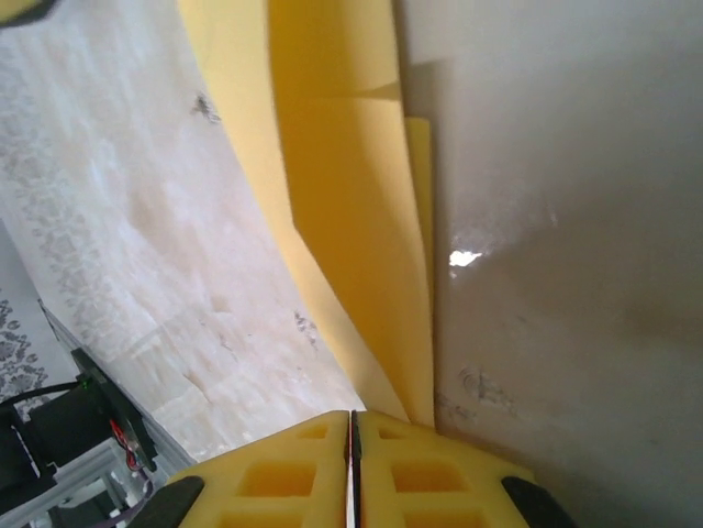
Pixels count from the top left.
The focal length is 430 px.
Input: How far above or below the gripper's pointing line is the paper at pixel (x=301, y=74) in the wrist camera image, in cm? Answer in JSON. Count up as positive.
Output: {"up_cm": 7.1}
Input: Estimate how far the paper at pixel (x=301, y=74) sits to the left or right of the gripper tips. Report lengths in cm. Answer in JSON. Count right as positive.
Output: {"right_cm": -0.8}
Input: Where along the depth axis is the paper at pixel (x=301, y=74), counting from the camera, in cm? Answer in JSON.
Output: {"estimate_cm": 6.1}
